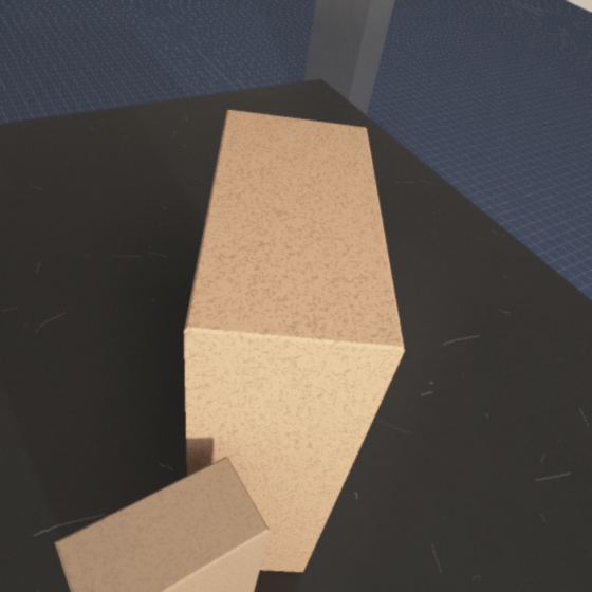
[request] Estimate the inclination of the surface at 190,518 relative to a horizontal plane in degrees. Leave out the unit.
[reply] 0
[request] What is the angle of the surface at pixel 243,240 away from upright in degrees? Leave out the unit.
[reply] 90
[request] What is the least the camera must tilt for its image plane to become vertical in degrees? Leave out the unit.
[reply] 46
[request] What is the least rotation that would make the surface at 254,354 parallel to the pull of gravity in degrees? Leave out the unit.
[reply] 0
